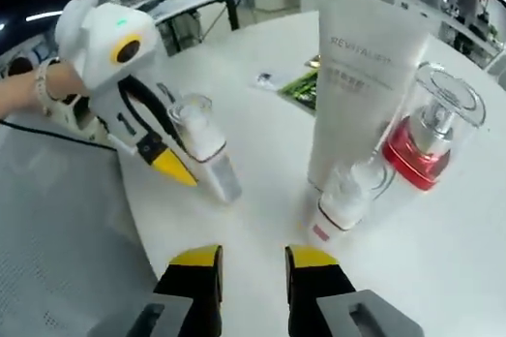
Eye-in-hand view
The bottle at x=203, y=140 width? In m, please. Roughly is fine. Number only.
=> 0.03
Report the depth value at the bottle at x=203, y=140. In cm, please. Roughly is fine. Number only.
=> 14
